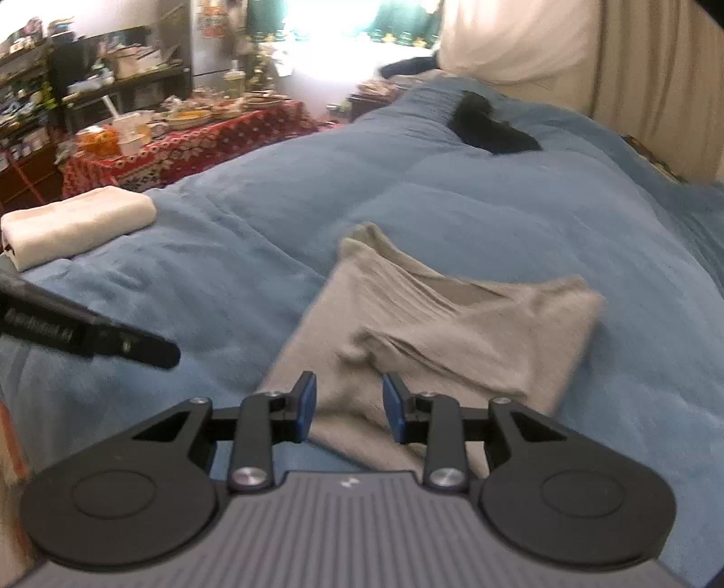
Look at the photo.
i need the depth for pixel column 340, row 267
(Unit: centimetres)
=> 41.3 cm
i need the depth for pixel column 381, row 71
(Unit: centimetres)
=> 189.0 cm
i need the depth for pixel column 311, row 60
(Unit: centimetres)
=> 222.3 cm
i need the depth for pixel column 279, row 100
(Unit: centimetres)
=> 155.3 cm
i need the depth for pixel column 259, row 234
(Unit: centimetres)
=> 44.8 cm
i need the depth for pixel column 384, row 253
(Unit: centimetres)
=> 42.4 cm
